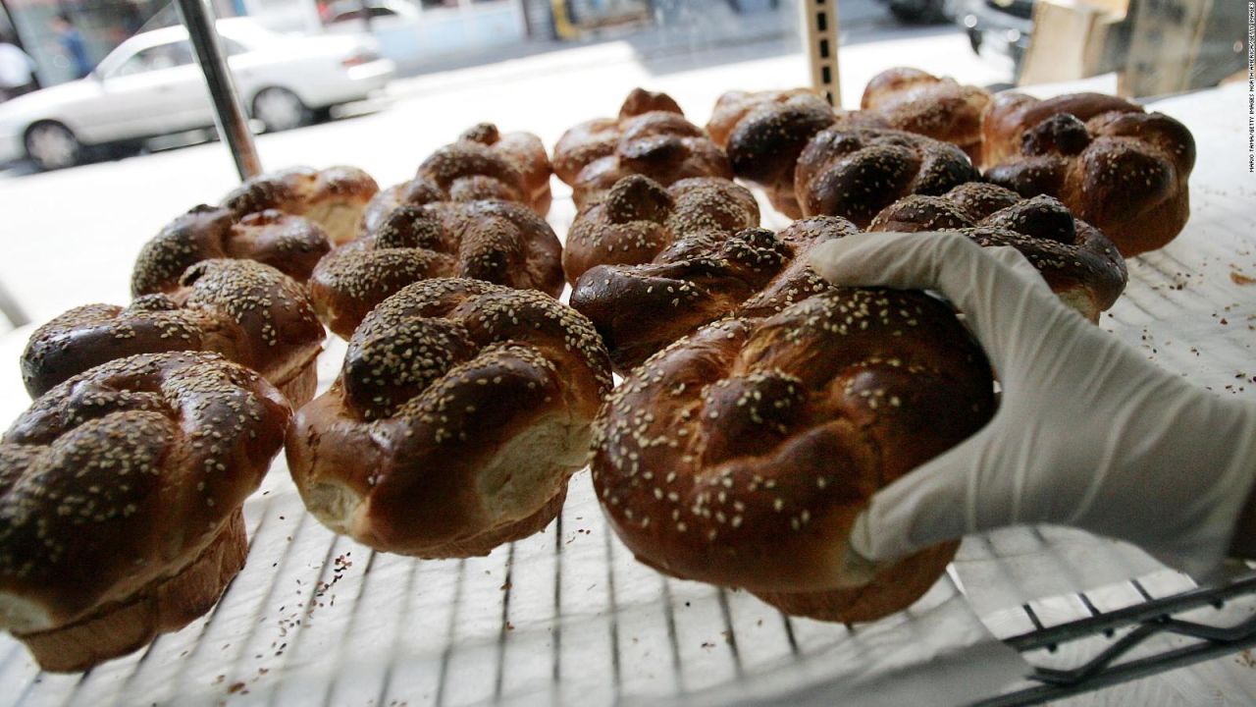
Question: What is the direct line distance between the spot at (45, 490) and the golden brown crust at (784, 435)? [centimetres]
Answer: 31.3 centimetres

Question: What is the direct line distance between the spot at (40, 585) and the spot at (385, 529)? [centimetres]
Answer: 14.0 centimetres

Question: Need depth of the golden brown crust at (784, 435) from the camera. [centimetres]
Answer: 39.5 centimetres

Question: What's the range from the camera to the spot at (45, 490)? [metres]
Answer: 0.432 metres

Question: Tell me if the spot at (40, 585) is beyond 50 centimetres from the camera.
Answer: nope

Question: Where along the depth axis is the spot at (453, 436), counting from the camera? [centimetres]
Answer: 45.0 centimetres

